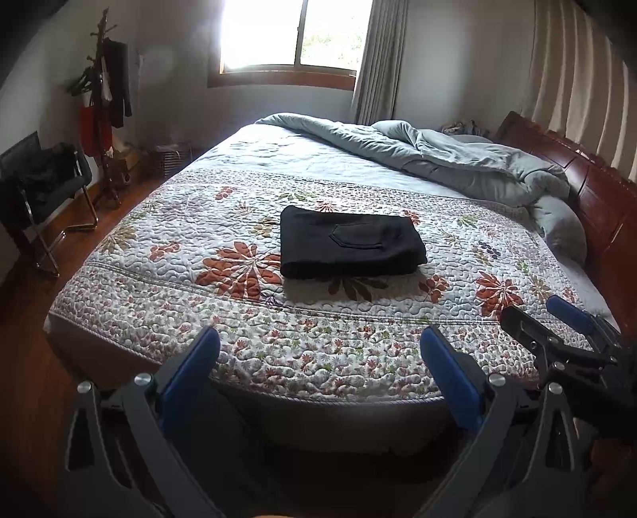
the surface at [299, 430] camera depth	33 cm
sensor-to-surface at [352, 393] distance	32 cm
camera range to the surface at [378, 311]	44 cm
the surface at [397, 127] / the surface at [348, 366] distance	146 cm
